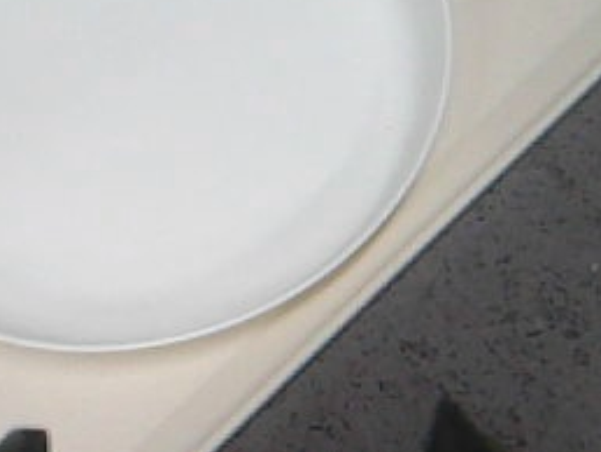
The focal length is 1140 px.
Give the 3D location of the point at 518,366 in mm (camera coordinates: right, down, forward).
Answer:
(56, 36, 296)

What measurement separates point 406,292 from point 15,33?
145 mm

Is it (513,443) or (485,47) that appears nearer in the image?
(513,443)

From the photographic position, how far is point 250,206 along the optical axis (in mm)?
318

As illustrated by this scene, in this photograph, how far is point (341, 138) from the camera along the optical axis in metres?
0.325

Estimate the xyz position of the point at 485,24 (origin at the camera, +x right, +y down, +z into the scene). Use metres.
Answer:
(0.055, -0.059, 0.342)

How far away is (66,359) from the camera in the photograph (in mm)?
302

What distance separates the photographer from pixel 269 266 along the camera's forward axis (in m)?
0.308

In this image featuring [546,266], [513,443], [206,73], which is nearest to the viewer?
[513,443]

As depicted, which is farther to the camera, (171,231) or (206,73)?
(206,73)

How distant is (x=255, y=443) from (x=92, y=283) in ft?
0.209

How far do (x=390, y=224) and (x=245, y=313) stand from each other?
0.051 m

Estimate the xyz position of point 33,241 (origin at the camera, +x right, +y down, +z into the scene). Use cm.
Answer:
(-7.5, 0.4, 31.7)

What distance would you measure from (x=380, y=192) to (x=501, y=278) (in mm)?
40

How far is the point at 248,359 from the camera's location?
0.298 m

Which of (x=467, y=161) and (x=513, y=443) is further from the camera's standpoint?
(x=467, y=161)

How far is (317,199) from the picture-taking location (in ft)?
1.039

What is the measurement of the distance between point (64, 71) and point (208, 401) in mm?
114

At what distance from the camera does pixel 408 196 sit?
317mm

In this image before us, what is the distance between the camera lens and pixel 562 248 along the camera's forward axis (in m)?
0.310

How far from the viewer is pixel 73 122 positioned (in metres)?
0.333

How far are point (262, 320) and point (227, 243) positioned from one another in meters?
0.025

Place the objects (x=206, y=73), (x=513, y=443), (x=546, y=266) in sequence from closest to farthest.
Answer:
(x=513, y=443) < (x=546, y=266) < (x=206, y=73)
